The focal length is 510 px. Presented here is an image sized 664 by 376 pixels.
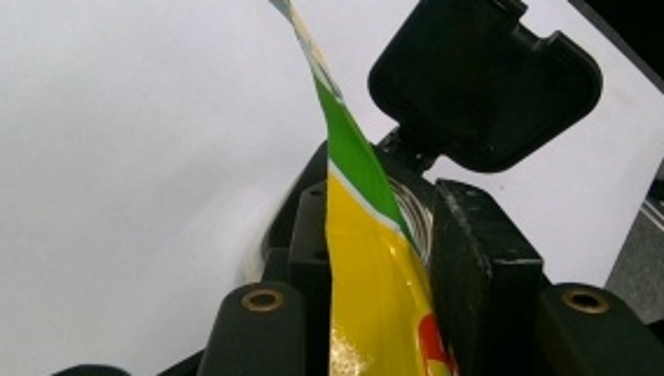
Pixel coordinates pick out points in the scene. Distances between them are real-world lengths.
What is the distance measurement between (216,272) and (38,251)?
0.276 ft

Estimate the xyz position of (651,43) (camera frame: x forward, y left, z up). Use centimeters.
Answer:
(113.5, -71.6, 32.5)

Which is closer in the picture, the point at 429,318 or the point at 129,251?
the point at 429,318

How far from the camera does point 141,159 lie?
0.27 m

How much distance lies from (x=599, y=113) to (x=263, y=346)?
0.41 m

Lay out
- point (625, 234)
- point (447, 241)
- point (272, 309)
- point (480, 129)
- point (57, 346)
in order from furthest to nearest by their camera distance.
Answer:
point (625, 234) > point (57, 346) > point (480, 129) > point (447, 241) > point (272, 309)

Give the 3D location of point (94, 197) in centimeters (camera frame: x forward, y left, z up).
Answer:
(25.9, 12.0, -0.5)

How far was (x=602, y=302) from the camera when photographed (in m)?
0.07

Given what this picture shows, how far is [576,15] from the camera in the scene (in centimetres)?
42.7

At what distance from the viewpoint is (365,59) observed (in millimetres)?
344

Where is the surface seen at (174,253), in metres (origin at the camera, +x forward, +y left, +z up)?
(0.263, 0.082, -0.034)

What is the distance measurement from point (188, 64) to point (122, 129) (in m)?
0.06

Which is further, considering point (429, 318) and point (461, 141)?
point (461, 141)

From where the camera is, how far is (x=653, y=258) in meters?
1.28

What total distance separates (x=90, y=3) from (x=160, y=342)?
193 mm

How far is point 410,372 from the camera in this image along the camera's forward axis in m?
0.08

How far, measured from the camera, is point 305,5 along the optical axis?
1.122 ft

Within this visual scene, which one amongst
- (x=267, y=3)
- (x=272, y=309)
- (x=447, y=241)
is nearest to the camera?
(x=272, y=309)

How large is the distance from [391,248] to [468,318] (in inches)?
0.95

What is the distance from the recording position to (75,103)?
0.27 m

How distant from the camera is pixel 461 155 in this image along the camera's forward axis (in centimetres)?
22.4

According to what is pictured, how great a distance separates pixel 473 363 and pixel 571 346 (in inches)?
0.77

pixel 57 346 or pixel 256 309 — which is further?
pixel 57 346
